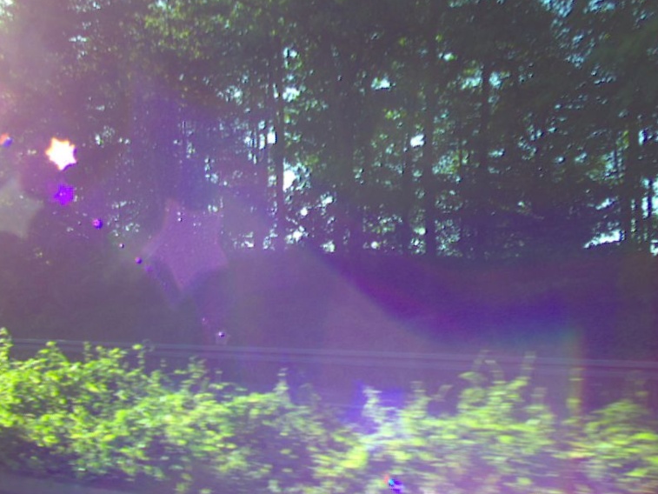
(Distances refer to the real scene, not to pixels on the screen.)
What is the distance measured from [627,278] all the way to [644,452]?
9.30m

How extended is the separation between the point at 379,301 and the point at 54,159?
13.0m

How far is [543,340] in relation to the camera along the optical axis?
20.5 meters

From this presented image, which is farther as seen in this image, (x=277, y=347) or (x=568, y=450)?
(x=277, y=347)

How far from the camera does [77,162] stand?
28.0 m

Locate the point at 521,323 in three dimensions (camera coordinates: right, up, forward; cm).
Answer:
(429, -173, 2098)

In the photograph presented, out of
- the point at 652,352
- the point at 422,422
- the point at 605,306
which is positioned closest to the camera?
the point at 422,422

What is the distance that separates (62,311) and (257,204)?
10363 mm

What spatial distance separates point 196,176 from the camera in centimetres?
2973

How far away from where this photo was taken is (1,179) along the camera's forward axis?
33701mm

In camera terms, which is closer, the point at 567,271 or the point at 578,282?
the point at 578,282

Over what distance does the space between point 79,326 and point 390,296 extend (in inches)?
440

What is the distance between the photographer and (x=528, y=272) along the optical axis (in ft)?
75.1

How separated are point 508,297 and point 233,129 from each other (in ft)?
47.5

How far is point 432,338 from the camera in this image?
70.5 feet

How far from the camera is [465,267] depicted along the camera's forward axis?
73.0 ft

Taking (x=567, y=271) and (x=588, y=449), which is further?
(x=567, y=271)

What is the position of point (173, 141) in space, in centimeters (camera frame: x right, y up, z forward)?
(-514, 340, 2827)

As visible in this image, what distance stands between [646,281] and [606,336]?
1350mm

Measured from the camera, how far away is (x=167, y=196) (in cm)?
2793

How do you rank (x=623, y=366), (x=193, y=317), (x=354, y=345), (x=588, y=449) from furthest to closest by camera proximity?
(x=193, y=317)
(x=354, y=345)
(x=623, y=366)
(x=588, y=449)

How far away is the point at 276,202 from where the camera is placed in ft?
77.9

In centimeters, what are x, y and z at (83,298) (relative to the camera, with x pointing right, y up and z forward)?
(-898, -182, 3063)
